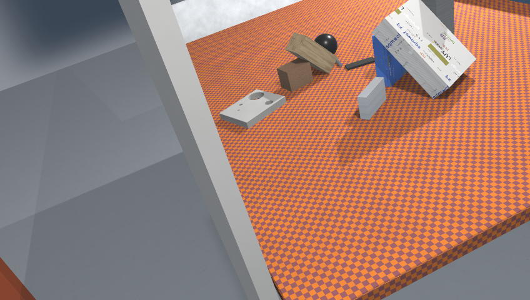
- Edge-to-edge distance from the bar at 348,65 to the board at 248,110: 19.1 centimetres
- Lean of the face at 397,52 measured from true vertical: 0°
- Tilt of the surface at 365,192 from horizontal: 0°
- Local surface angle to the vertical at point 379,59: 0°
